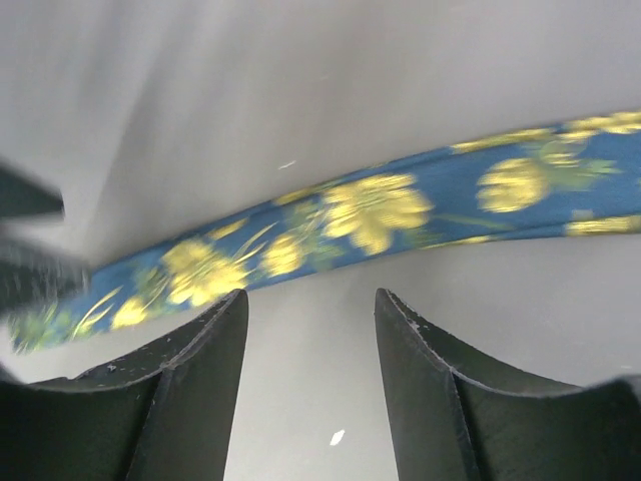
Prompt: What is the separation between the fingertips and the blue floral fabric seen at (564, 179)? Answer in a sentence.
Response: The separation between the fingertips and the blue floral fabric measures 11.3 cm.

